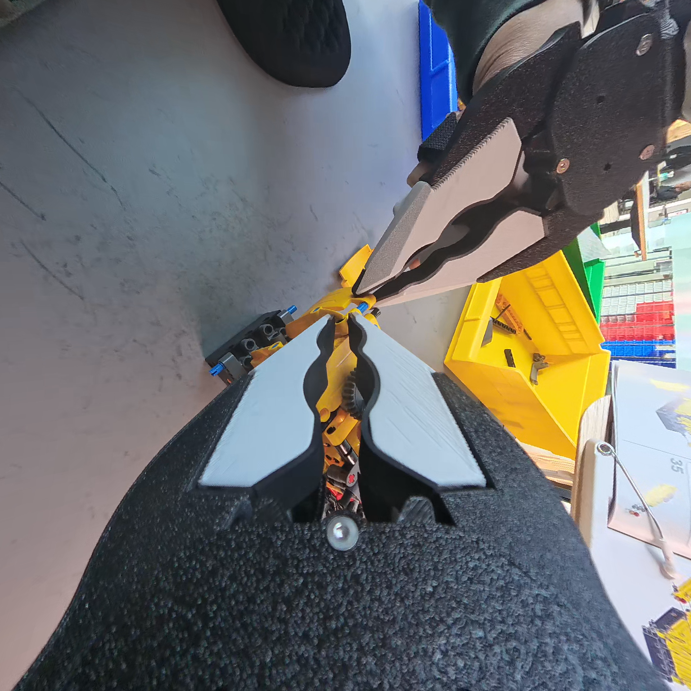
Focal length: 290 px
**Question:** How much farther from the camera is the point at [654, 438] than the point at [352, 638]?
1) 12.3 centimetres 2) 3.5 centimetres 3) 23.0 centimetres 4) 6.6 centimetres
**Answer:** 3

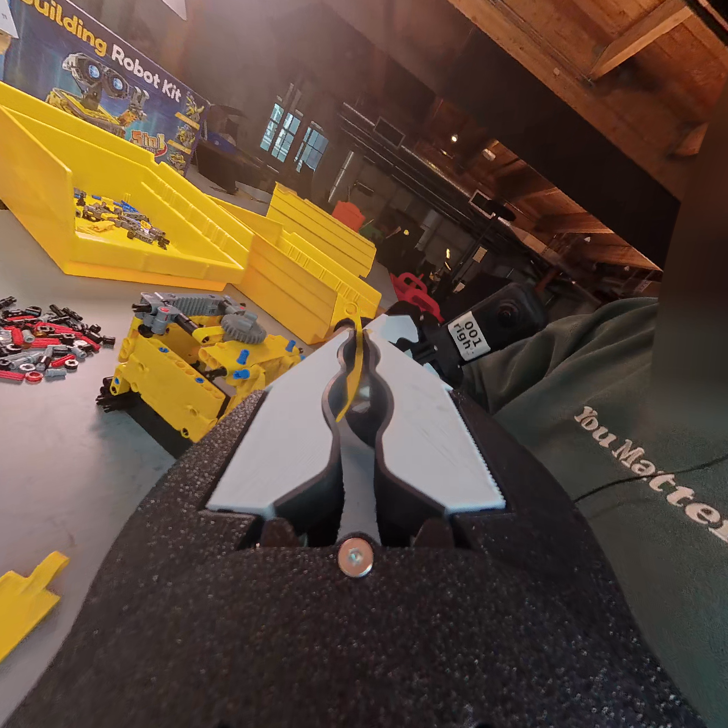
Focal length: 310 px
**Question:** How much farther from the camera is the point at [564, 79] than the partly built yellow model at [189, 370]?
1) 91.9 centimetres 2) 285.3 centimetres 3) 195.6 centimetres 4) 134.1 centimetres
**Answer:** 2

